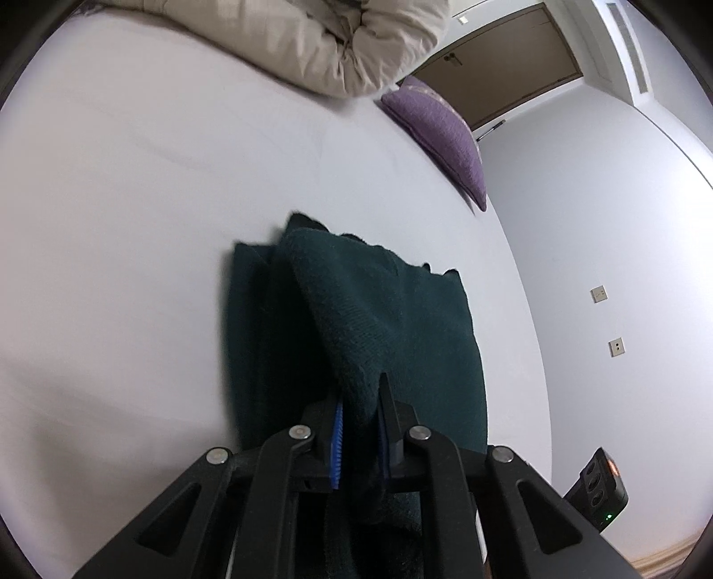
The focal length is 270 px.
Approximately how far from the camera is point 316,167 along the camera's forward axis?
277mm

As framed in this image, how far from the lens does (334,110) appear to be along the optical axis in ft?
1.21

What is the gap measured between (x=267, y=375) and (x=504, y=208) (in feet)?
7.62

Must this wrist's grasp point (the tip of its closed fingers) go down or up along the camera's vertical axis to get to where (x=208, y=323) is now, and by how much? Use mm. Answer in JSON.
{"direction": "up", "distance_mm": 25}

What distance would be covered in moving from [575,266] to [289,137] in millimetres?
1804

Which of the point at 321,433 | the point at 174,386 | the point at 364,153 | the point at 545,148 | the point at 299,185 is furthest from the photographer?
the point at 545,148

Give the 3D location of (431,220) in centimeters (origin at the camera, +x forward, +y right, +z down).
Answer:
(45.9, 13.5, -15.7)

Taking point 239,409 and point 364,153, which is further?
point 364,153

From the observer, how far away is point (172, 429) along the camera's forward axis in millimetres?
111

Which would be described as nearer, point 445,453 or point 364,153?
point 445,453

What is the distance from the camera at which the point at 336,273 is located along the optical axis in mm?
150

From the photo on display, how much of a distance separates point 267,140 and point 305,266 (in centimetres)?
18.9

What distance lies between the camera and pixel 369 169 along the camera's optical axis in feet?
1.19

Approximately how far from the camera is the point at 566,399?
112.9 centimetres

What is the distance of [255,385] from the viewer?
0.15 metres

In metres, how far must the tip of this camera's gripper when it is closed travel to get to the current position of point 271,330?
0.06

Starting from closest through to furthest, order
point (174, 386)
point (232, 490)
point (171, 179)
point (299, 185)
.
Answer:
1. point (232, 490)
2. point (174, 386)
3. point (171, 179)
4. point (299, 185)

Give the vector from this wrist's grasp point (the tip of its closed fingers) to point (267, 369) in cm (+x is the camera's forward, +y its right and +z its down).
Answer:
(1.8, -5.0, 0.1)

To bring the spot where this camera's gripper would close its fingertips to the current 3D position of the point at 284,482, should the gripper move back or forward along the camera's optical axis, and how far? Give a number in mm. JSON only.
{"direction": "back", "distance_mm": 73}

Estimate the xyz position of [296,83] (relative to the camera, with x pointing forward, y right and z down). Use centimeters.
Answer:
(30.7, -9.1, -34.4)

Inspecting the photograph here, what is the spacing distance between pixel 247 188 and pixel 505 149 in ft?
9.16

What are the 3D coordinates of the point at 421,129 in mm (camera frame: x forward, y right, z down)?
(598, 175, -472)

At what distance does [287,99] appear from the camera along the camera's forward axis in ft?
0.95

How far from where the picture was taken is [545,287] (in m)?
1.45

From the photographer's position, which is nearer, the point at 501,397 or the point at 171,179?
the point at 171,179

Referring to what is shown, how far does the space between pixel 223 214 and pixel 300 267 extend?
0.09 meters

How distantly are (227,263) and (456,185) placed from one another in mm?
768
